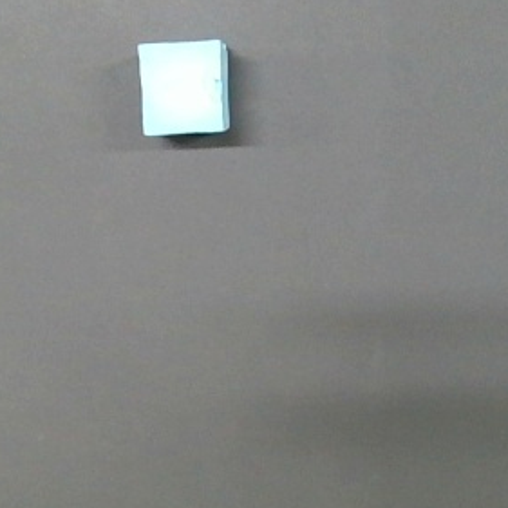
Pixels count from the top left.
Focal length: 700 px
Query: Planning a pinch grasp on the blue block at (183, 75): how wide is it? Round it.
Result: 0.06 m
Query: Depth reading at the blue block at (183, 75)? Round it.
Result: 0.48 m
